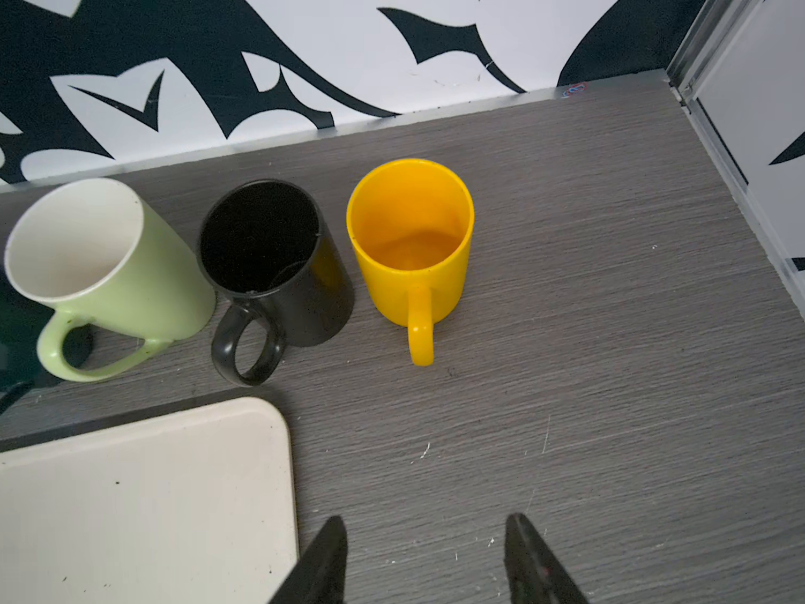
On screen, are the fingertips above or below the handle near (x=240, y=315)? below
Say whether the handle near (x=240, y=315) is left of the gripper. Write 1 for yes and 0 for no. 1
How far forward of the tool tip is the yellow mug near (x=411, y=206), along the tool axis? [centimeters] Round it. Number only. 22
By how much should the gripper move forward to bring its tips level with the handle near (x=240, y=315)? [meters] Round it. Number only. 0.15
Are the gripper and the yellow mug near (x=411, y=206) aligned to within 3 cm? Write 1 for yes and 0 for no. 0
